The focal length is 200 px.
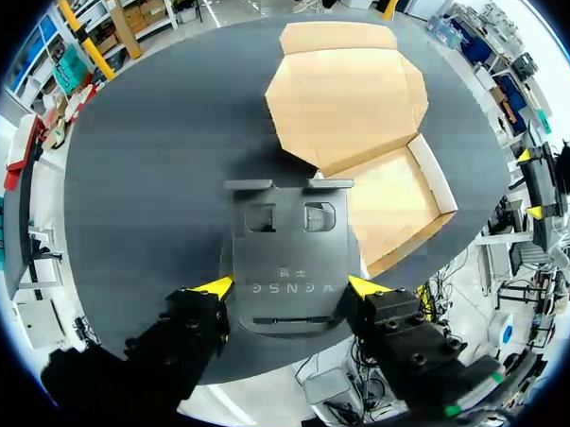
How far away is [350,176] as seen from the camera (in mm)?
265

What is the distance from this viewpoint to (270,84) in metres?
0.168

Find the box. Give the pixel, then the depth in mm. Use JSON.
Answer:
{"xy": [396, 195], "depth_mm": 265}

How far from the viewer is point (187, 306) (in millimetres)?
68

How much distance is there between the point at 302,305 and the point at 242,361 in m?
0.223

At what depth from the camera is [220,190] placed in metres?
0.256

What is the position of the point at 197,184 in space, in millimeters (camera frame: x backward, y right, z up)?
(-255, -122, 39)

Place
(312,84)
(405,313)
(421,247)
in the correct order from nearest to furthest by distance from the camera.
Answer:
1. (405,313)
2. (312,84)
3. (421,247)

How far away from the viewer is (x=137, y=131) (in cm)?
26.2

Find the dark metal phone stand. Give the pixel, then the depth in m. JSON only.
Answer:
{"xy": [290, 266], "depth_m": 0.093}

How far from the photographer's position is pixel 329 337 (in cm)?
23.5

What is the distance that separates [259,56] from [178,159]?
9.88 inches

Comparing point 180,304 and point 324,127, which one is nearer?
point 180,304

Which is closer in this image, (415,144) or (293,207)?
(293,207)

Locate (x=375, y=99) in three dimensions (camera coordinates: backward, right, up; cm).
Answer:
(-20.6, 11.5, 14.5)

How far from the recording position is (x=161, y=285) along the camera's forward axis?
0.232 meters

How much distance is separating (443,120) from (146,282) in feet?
2.104

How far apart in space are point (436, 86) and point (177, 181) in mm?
615

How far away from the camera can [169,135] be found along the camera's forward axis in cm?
26.4
